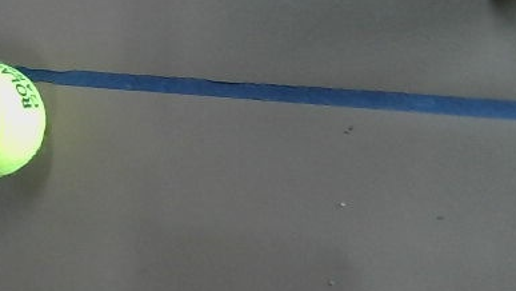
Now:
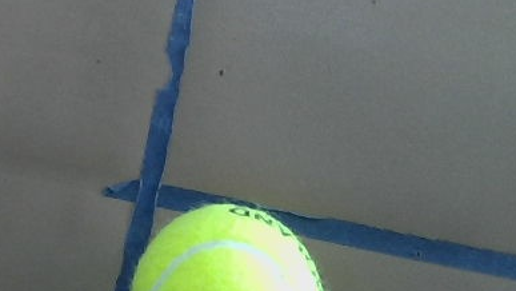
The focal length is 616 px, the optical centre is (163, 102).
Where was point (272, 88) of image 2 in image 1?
out of view
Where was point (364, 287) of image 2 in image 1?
[96, 112]
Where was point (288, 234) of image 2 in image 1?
[10, 72]
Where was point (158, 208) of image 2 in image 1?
out of view
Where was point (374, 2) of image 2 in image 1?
out of view
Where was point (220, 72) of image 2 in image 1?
out of view
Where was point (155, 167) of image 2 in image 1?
out of view
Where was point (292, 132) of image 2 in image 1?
[47, 17]
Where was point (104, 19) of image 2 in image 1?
out of view
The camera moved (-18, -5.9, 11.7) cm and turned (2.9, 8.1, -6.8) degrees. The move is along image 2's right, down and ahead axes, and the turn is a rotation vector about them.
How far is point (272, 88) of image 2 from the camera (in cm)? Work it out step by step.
In image 1: out of view, so can't triangulate
Depth ≈ 27.1 cm
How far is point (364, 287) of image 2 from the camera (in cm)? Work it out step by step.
In image 1: (96, 112)
Lens distortion: small
With the camera's turn undone = (96, 112) rotated by (-2.9, -8.1, 6.8) degrees = (3, 130)
Parallax in x = 3 - 364 = -361 px
Pixels from centre = 3 - 163 = -160 px
Depth = (focal length × move right - pixels from centre × move ahead) / parallax = (616 × (-18) - (-160) × 11.7) / (-361) = (-11088 - (-1872)) / (-361) = -9216 / (-361) = 25.5 cm
